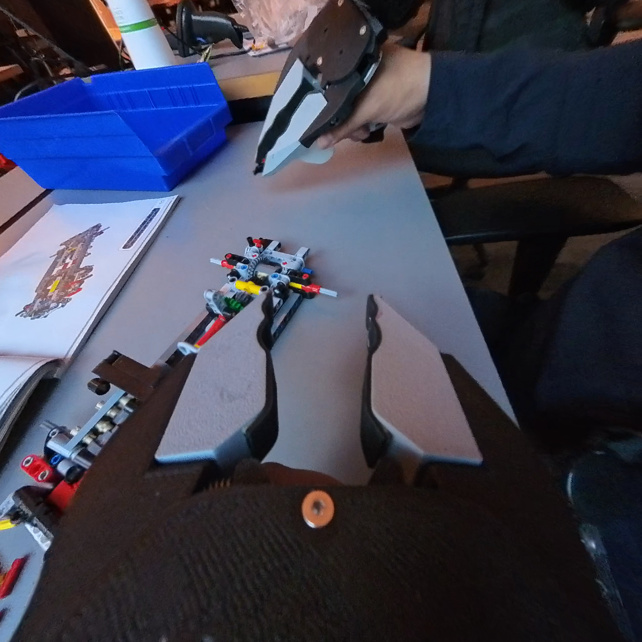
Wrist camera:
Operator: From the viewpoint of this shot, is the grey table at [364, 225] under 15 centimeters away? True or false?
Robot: False.
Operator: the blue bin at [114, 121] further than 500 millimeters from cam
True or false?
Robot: False.
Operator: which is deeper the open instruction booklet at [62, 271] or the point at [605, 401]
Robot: open instruction booklet at [62, 271]
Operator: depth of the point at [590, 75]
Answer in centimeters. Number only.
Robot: 23.3
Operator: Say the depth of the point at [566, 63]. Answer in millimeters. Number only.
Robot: 238
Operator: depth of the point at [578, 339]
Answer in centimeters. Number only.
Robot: 18.7
